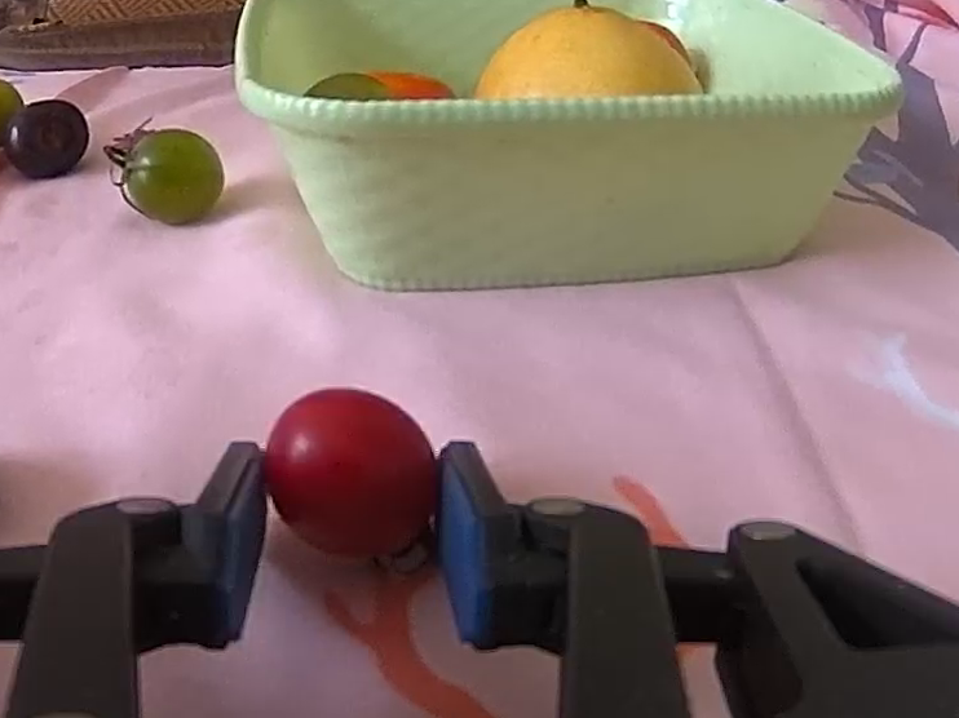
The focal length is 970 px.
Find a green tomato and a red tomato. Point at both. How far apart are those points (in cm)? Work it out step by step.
Green tomato: pixel (176, 172), depth ~ 27.4 cm
Red tomato: pixel (348, 473), depth ~ 13.8 cm
Gap across the image ~ 7.2 cm
Depth gap = 27.4 - 13.8 = 13.6 cm
Straight-line distance = sqrt(gap across the image**2 + depth gap**2) = sqrt(7.2**2 + 13.6**2) = 15.4 cm
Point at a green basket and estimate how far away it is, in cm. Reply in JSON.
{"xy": [560, 199], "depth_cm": 22.1}
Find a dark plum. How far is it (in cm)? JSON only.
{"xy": [45, 137], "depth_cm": 31.3}
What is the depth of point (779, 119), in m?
0.209
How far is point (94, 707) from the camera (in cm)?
6.1
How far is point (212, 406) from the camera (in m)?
0.204
